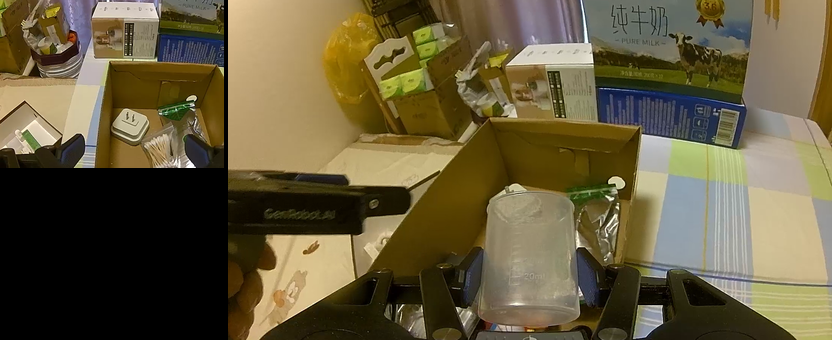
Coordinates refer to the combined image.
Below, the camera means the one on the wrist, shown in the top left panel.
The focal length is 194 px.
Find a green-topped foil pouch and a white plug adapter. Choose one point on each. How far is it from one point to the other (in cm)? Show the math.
Green-topped foil pouch: at (178, 109), depth ≈ 40.9 cm
White plug adapter: at (130, 125), depth ≈ 36.9 cm
Offset in the image plane ≈ 10.7 cm
Depth offset = 40.9 - 36.9 = 4.0 cm
Straight-line distance = √(offset in the image plane² + depth offset²) = √(10.7² + 4.0²) = 11.4 cm
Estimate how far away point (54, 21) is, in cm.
93.0
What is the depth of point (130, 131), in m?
0.361
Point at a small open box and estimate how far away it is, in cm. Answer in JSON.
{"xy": [11, 136], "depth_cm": 63.1}
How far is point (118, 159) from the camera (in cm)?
34.9
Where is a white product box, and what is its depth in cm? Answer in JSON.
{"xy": [125, 31], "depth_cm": 51.1}
